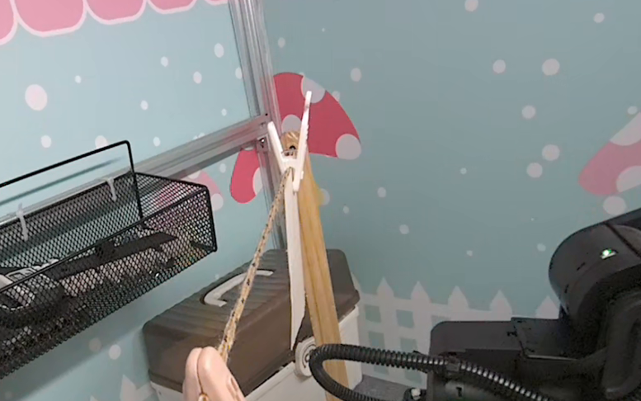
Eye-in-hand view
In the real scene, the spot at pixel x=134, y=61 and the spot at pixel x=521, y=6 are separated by 50 centimeters, point to point.
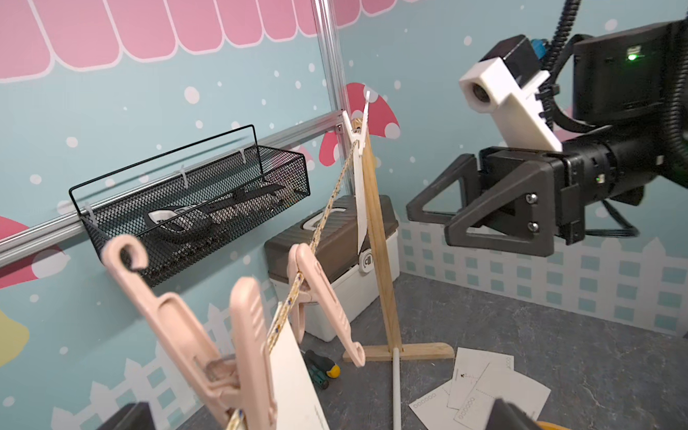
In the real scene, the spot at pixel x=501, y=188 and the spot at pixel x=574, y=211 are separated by 5 centimeters, point to point.
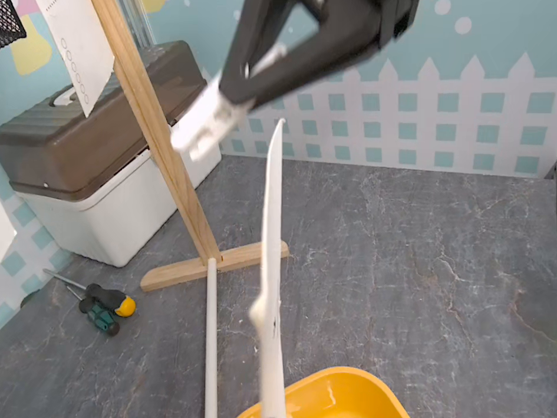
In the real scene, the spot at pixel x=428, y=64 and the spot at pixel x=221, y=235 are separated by 40 centimeters, point to point.
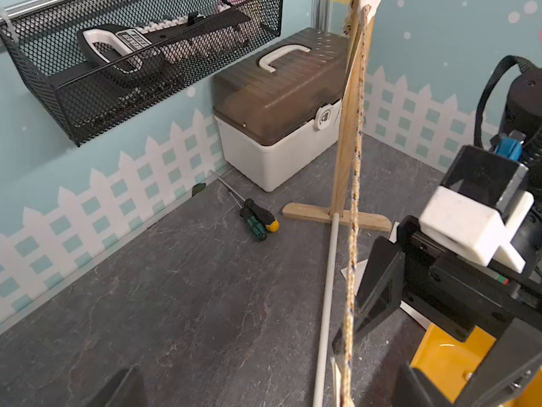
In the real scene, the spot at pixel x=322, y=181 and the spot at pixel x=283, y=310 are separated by 32 centimeters, point to point.
